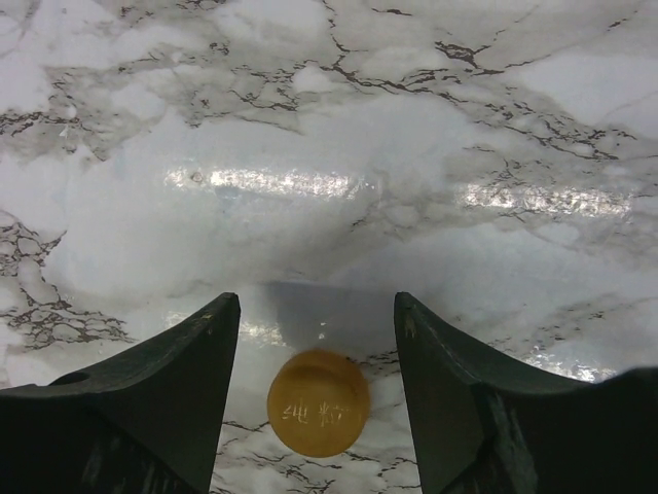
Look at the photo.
pixel (132, 34) distance to camera - 0.161 m
proximity winner pixel (89, 324) vs pixel (398, 291) - Pixel (398, 291)
distance from camera to pixel (418, 218) - 0.149 m
pixel (563, 203) z distance from camera - 0.138 m
3D dist pixel (418, 218) to pixel (89, 324) - 0.157 m
pixel (335, 114) range from camera - 0.150 m
pixel (251, 37) depth - 0.152 m
